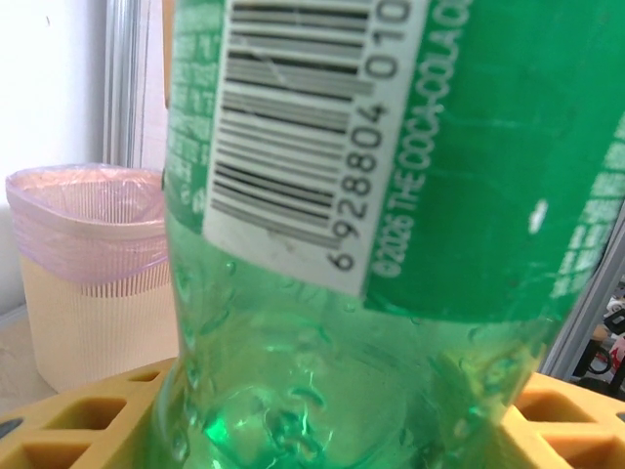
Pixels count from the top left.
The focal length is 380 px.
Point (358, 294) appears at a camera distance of 0.06 m.
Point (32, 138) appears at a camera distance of 0.74 m.
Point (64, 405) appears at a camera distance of 0.07 m.
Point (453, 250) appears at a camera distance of 0.05 m.
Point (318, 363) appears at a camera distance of 0.06 m.
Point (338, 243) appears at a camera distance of 0.05 m.
